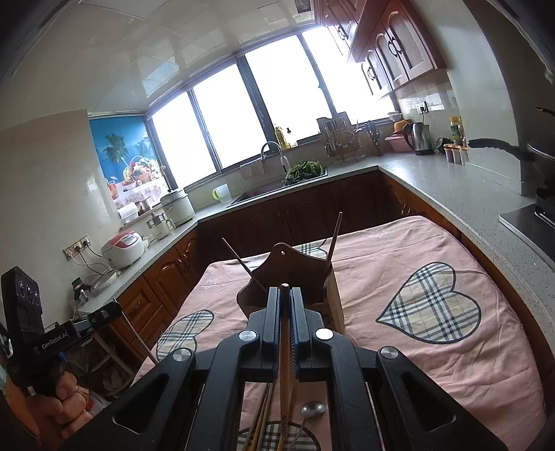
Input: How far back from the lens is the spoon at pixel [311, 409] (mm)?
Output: 231 mm
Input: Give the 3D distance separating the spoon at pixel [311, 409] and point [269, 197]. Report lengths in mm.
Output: 1355 mm
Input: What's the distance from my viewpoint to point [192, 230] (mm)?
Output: 1595 mm
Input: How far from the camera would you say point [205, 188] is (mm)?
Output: 2156 mm
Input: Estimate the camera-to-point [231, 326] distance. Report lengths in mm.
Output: 460 mm
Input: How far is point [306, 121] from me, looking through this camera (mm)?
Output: 1856 mm
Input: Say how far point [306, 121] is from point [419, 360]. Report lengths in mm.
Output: 2095 mm
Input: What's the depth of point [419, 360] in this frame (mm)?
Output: 230 mm
